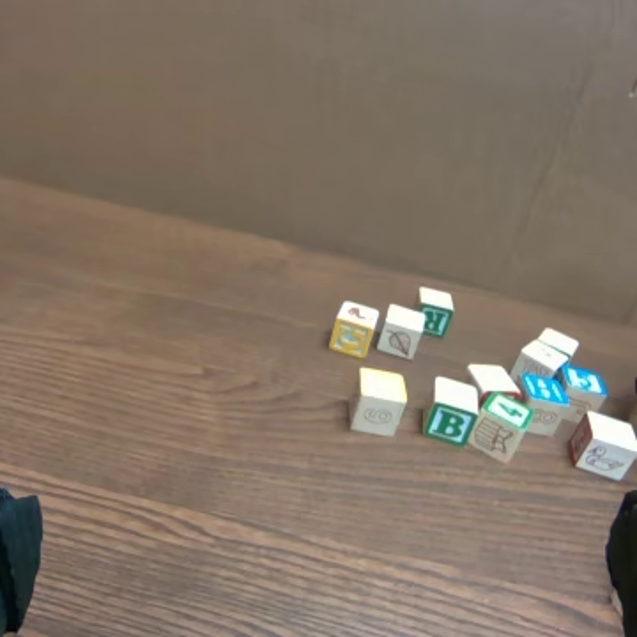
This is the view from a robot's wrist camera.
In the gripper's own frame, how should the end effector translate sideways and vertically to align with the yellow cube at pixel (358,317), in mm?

right: 43 millimetres / down: 125 millimetres

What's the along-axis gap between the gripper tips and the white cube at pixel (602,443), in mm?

~235 millimetres

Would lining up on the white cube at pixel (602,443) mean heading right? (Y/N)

Y

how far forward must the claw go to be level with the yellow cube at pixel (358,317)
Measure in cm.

~33.7 centimetres

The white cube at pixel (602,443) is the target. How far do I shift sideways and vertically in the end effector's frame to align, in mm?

right: 199 millimetres / down: 168 millimetres

